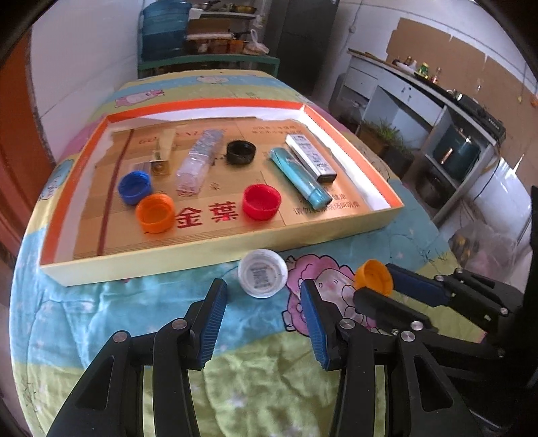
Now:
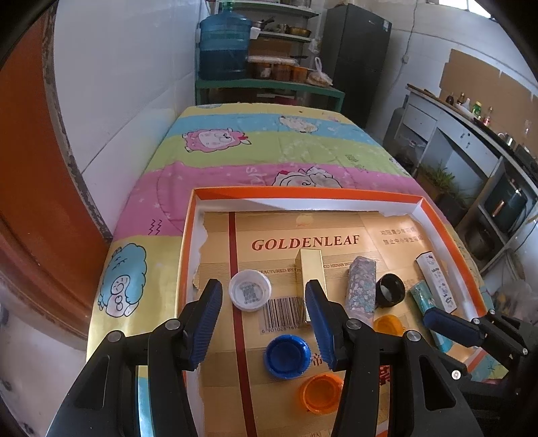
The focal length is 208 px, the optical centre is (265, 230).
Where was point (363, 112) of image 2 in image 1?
[311, 82]
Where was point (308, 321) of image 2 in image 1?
[158, 169]
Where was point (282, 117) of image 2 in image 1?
[200, 77]
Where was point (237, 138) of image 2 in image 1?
[155, 94]
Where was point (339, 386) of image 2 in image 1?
[170, 206]
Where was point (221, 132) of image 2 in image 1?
[144, 93]
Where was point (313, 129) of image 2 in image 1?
[224, 81]
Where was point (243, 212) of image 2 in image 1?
[140, 127]
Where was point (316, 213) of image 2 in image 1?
[195, 121]
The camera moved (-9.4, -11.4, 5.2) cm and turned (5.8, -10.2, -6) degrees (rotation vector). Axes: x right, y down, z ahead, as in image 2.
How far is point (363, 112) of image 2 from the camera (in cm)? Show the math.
Match in image 1: (311, 82)
Lens distortion: too large to triangulate
Depth ≈ 188.3 cm
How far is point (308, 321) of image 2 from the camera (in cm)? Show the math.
Match in image 1: (158, 169)
Lens distortion: too large to triangulate
Depth ≈ 13.9 cm
